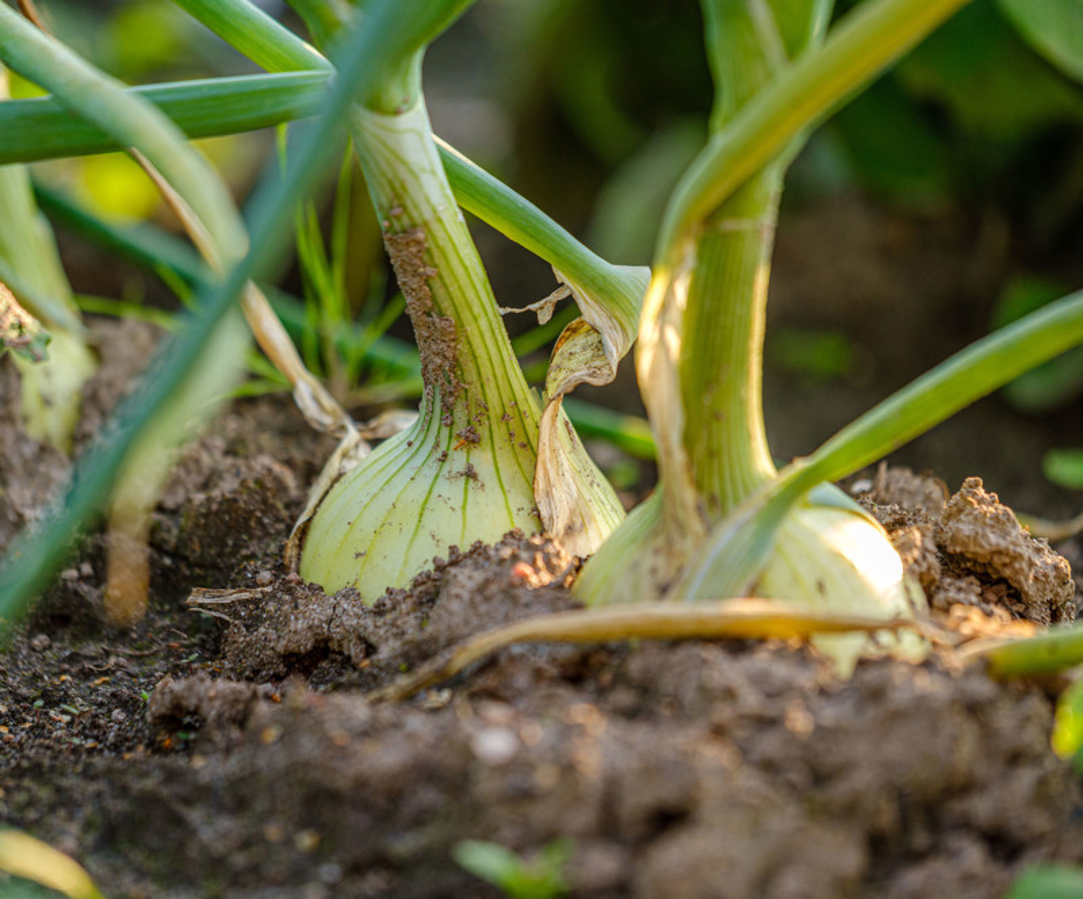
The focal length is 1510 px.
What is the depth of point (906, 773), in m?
0.30
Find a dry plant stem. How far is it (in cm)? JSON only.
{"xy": [639, 627], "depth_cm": 31.4}
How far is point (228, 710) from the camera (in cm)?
36.2
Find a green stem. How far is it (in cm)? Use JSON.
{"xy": [728, 348], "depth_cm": 33.7}
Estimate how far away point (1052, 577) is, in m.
0.39
